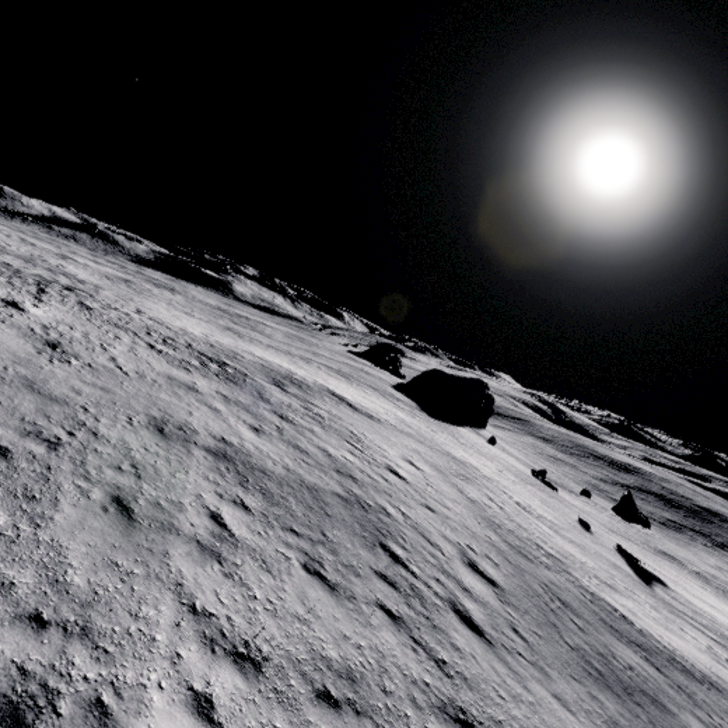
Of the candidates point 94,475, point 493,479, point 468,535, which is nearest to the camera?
point 94,475

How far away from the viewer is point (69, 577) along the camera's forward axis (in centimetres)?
609

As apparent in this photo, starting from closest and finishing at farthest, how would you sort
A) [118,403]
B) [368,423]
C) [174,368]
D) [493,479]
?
[118,403] < [174,368] < [368,423] < [493,479]

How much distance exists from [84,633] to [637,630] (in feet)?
58.5

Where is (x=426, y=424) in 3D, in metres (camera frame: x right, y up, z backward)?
(5.27, -5.32, -39.68)

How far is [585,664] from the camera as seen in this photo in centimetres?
1240

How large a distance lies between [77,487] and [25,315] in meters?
12.2

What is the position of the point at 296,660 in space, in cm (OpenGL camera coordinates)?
(-107, -454, -700)

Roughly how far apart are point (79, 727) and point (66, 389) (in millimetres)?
9086

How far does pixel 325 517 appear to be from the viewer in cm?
1193

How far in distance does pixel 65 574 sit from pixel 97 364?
10307mm

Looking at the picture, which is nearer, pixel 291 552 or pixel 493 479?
pixel 291 552

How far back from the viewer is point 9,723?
4.25 m

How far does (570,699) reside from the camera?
10606 millimetres

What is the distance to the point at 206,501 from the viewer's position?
9625mm

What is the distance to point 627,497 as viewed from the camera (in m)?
37.9

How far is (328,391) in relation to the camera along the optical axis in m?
31.0

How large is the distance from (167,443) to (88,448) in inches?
83.4

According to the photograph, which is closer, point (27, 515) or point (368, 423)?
point (27, 515)

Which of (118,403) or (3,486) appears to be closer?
(3,486)

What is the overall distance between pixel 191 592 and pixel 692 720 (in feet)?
45.2

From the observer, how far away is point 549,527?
25883mm

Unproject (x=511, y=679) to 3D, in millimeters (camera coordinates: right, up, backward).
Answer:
(3062, -6647, -9923)
